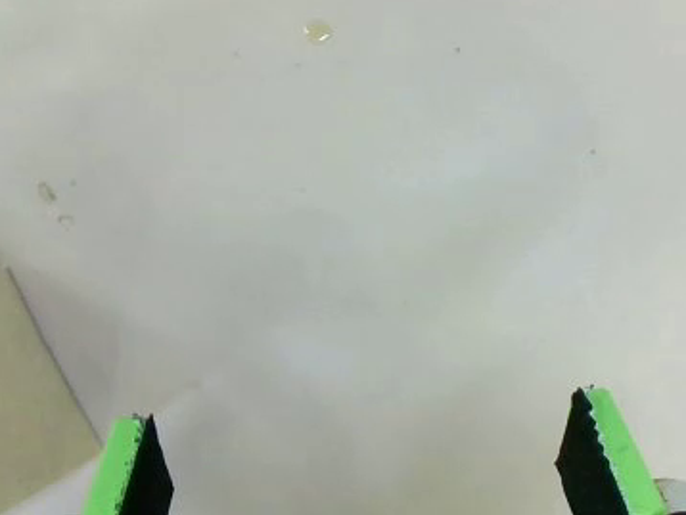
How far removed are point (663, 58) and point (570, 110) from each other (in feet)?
0.141

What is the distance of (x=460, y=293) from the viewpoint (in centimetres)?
23.3

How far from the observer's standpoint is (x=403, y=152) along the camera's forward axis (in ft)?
0.777

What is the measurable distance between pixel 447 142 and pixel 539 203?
3.8 centimetres

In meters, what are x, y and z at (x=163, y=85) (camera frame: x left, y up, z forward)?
(0.066, 0.064, 0.247)

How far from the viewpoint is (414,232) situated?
235 millimetres

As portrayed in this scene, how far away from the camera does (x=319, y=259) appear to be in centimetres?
23.8

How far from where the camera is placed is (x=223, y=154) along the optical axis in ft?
0.799

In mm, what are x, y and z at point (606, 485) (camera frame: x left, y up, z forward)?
(-46, -39, 111)

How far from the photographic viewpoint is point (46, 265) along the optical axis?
24.9cm

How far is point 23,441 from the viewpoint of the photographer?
0.667ft

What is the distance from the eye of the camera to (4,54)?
255mm

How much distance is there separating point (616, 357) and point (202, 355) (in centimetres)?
14.5

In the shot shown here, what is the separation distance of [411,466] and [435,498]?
0.049 feet

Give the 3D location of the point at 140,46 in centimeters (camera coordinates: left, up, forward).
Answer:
(7.6, 8.0, 24.9)

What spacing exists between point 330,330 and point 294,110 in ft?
0.256

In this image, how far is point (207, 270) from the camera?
0.242 metres

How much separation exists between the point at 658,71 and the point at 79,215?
0.721 feet
